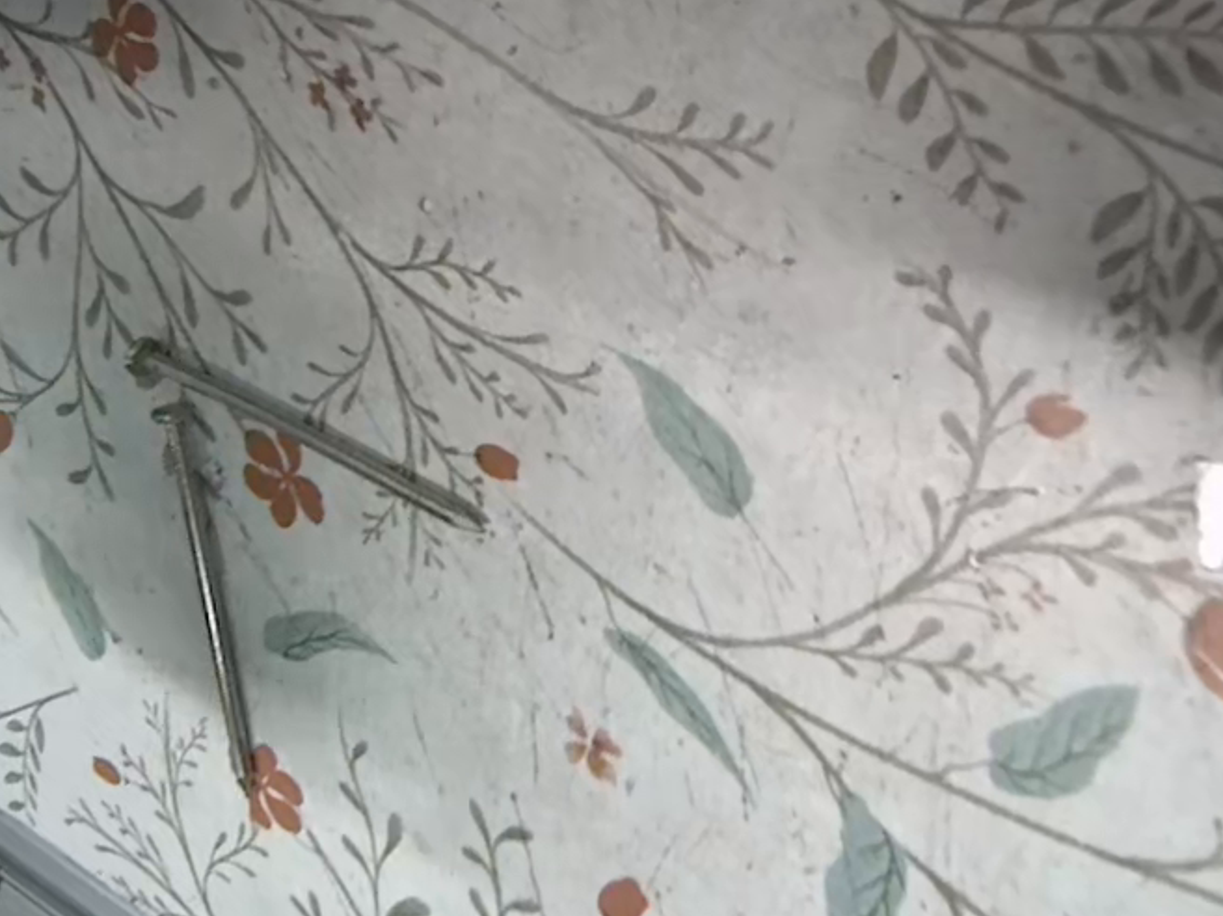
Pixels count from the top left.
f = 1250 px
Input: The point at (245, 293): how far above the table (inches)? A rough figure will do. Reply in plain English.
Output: Measured up from the table, the point at (245, 293) is at 0 inches.
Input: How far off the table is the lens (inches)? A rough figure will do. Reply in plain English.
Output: The lens's height over the table is 6 inches.
